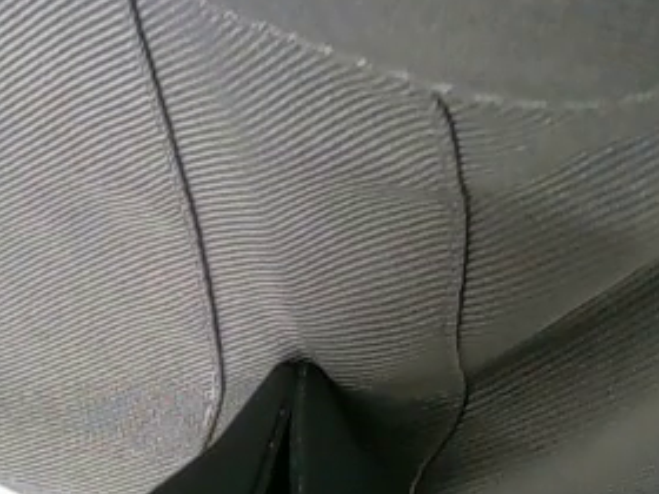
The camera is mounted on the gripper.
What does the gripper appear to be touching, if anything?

The grey ribbed fabric

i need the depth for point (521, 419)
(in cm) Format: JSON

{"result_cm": 13.3}

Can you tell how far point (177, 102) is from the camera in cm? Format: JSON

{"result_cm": 12.7}

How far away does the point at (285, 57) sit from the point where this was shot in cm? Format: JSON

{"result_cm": 11.4}

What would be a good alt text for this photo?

Close-up of grey ribbed fabric with dark seam lines and a black gripper tip at the bottom.

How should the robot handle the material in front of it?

Gently, without snagging the seams

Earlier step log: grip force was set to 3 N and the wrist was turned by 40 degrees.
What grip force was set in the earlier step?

The grip force was set to 3 N.

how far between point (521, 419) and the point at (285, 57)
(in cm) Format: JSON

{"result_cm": 6.1}

